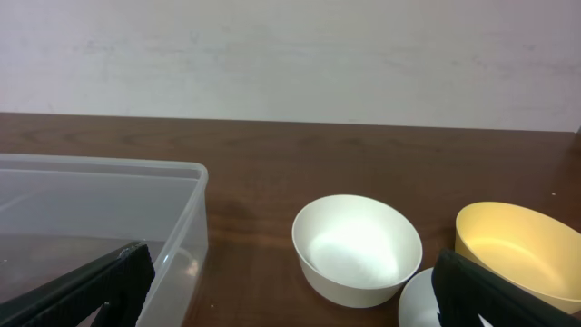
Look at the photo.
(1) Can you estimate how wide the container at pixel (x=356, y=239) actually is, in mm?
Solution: 117 mm.
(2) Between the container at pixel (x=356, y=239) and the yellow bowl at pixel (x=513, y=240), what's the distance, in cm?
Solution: 17.4 cm.
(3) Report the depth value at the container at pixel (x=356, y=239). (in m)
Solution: 0.329 m.
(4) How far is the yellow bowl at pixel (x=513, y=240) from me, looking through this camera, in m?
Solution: 0.323 m.
